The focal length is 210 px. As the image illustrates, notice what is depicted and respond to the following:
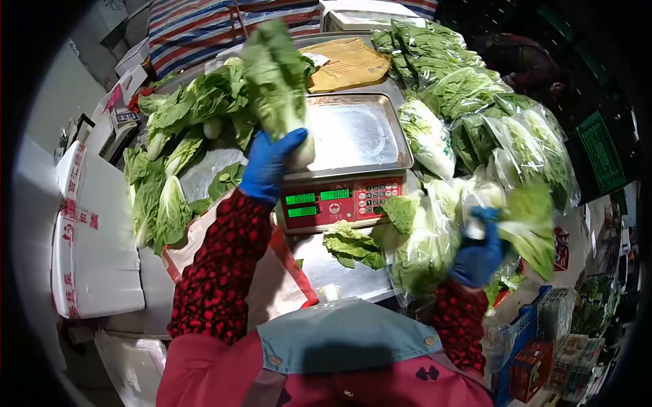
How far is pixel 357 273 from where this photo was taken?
19.89 inches

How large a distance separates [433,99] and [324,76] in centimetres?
38.3

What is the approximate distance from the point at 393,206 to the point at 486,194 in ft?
0.70

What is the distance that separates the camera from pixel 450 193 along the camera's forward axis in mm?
455

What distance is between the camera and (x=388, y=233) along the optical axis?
0.50 metres

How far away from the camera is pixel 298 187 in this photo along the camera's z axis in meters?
0.45

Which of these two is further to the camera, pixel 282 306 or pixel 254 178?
pixel 282 306

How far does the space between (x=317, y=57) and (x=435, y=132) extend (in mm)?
546

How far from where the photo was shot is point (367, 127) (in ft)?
1.56

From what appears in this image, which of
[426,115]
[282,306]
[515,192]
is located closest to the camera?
[515,192]

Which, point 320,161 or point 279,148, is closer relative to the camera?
point 279,148

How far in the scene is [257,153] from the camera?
0.27 metres

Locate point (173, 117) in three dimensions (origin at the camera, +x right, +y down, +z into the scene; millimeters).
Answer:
(-443, -271, 400)

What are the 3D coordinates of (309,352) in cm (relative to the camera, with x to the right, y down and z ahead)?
(-3.0, 16.0, 20.6)

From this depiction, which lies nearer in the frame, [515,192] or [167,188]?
[515,192]

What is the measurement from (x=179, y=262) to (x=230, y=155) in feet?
1.12

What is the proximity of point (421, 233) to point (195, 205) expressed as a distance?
1.989 ft

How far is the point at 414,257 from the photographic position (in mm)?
446

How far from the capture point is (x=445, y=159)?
1.624 feet

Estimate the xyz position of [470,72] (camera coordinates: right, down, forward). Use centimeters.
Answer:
(41.9, -44.2, 42.4)

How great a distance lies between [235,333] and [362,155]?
420mm

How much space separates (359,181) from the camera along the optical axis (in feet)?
1.54

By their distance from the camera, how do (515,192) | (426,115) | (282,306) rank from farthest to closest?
(426,115), (282,306), (515,192)
